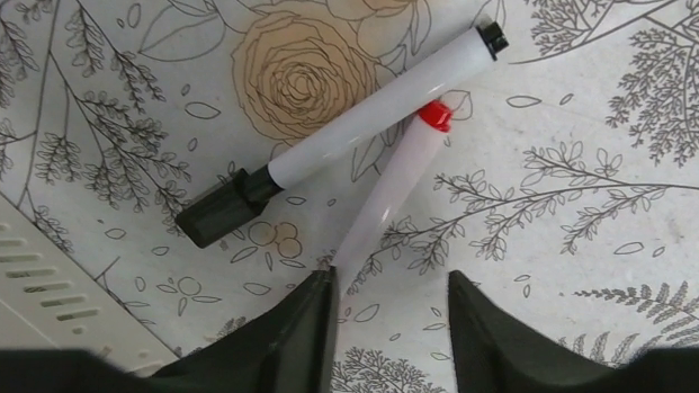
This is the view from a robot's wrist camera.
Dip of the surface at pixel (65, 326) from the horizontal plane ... 88°
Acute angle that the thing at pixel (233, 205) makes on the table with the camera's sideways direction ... 34°
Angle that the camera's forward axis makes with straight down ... 28°
